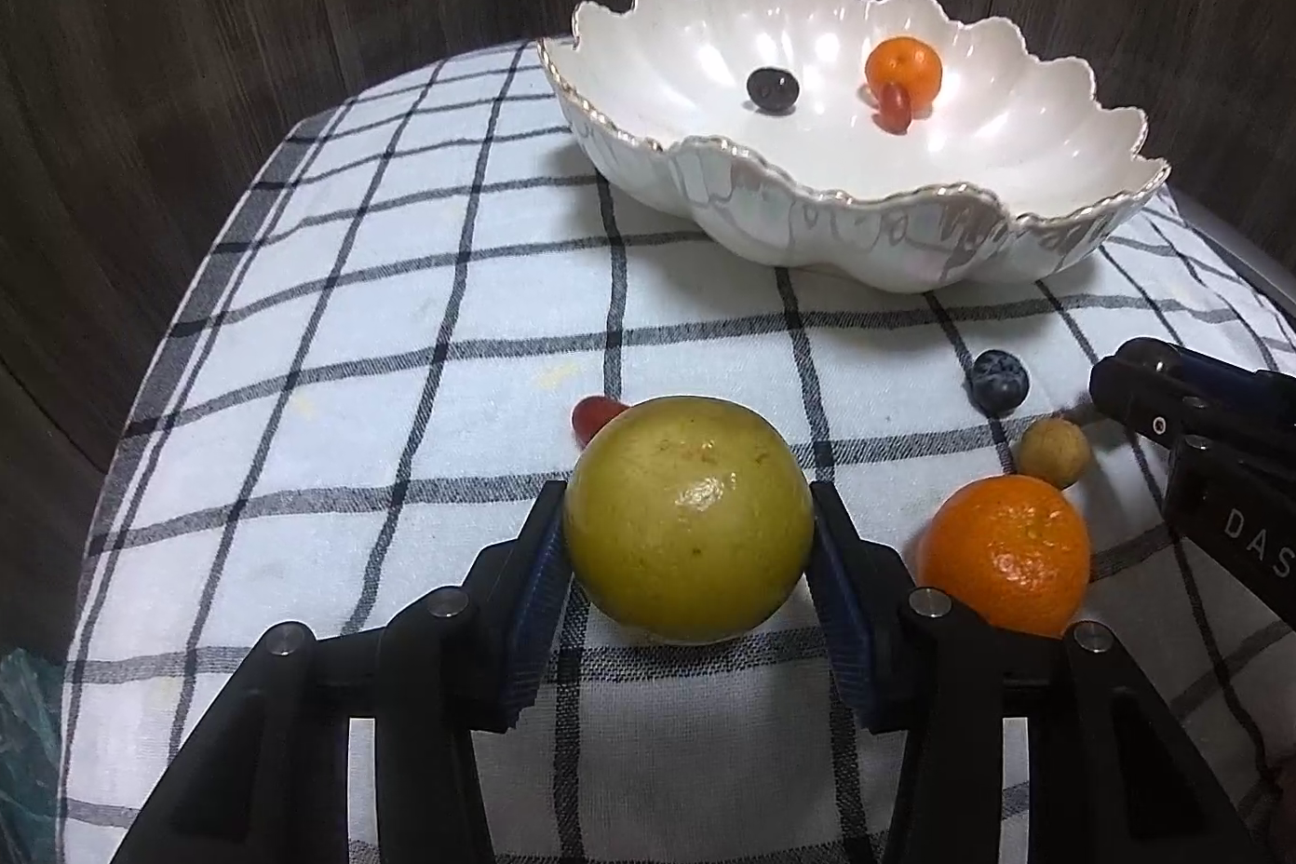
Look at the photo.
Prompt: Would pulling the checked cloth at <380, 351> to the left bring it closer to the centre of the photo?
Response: No

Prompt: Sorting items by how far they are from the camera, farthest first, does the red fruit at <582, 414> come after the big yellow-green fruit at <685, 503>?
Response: No

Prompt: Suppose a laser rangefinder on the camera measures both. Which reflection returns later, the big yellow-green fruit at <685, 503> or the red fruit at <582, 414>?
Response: The red fruit

